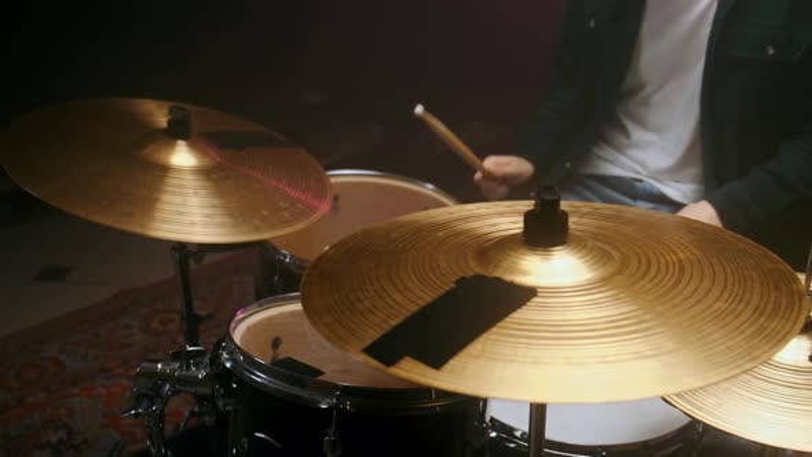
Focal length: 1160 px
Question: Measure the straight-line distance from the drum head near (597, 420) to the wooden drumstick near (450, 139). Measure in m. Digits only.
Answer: 0.46

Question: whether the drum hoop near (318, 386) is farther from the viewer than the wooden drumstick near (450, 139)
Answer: No.

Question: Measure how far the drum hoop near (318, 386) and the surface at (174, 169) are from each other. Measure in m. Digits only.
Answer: 0.43

